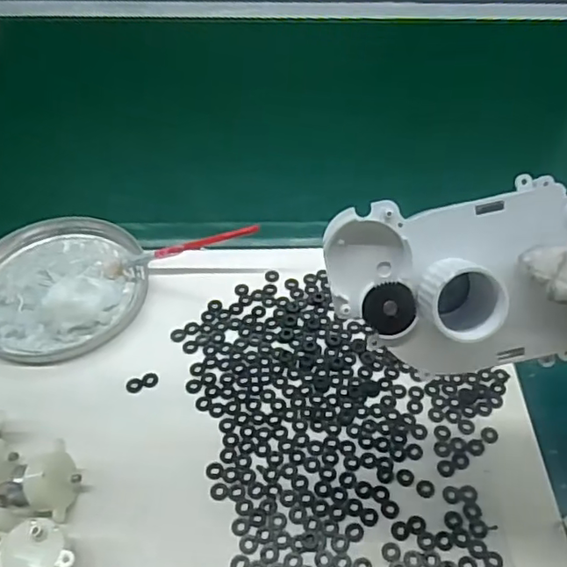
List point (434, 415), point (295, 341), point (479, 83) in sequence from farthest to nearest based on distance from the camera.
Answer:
point (479, 83) → point (295, 341) → point (434, 415)

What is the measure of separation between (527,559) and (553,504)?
0.04 meters

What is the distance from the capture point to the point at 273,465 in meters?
0.35

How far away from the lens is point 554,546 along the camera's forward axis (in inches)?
12.15

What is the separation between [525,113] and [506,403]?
678 millimetres

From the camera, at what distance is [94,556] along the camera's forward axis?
31.7cm

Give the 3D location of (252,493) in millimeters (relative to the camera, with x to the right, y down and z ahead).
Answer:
(-18, 125, 336)

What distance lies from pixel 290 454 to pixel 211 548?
0.07m

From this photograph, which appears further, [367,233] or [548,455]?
[548,455]

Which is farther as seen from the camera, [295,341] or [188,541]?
[295,341]

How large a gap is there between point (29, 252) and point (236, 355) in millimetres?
199

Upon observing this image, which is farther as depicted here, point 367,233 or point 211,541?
point 211,541

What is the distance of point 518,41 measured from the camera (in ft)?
2.87

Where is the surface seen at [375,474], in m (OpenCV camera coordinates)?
(0.056, 0.116, 0.340)

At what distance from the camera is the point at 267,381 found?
0.39 m

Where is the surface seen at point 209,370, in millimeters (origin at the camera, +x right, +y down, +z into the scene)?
(-50, 60, 393)

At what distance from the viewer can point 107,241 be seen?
1.567ft

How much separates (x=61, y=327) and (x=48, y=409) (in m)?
0.06

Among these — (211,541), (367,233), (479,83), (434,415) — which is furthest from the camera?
(479,83)

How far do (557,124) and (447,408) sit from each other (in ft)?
2.22

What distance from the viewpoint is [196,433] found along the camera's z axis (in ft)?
1.19

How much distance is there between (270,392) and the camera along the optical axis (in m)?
0.38

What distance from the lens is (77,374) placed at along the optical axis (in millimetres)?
400
